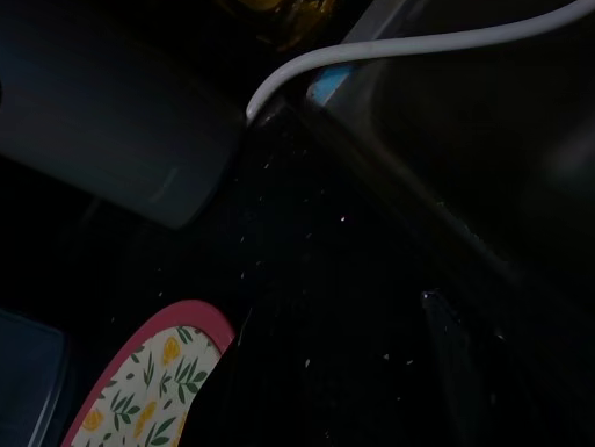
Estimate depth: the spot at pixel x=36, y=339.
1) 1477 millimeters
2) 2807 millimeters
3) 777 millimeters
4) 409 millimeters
4)
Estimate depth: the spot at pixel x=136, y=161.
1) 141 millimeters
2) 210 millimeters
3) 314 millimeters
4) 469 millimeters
3)
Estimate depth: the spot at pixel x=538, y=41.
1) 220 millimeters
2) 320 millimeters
2)
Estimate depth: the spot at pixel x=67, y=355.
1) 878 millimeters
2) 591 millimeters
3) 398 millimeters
3)
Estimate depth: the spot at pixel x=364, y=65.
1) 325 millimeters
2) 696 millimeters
1)
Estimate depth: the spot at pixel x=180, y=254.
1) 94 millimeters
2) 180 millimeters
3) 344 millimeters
3)
